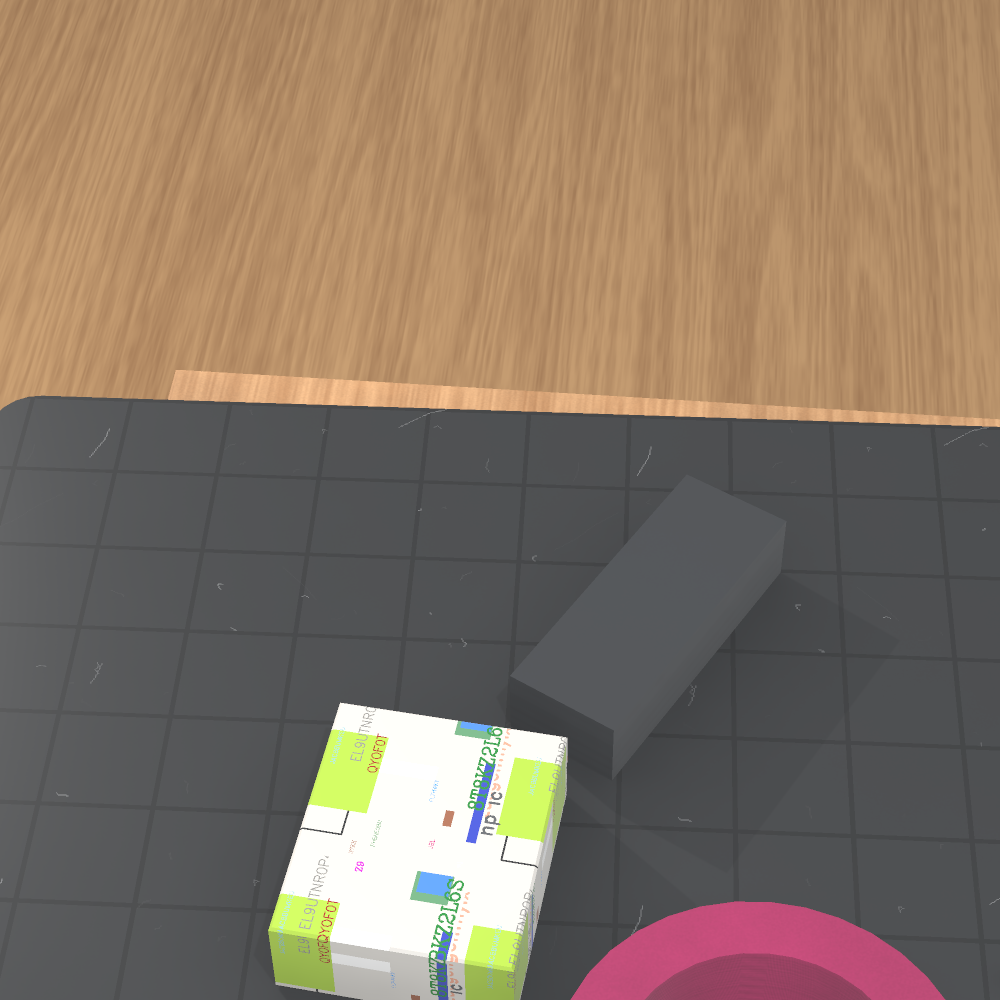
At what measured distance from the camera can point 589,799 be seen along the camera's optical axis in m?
0.732

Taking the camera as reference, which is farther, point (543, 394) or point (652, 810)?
point (543, 394)

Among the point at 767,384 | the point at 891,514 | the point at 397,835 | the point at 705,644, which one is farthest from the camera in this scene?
the point at 767,384

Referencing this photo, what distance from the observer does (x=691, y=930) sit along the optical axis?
0.642 meters

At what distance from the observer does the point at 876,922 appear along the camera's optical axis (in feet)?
2.298

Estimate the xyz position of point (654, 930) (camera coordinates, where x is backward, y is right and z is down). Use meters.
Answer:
(-0.643, 0.041, 0.115)

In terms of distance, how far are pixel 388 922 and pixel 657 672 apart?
0.122 m

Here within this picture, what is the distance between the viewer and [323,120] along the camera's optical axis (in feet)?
6.978

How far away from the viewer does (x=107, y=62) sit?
86.18 inches

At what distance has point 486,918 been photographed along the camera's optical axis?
2.192ft

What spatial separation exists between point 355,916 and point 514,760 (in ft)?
0.229

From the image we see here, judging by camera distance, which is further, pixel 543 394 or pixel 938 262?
pixel 938 262

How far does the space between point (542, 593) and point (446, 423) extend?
86 mm

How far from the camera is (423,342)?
75.85 inches

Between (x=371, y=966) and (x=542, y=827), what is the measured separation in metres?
0.063

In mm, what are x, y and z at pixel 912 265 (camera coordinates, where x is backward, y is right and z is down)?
(-1985, 340, -193)

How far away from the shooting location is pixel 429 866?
68.0cm
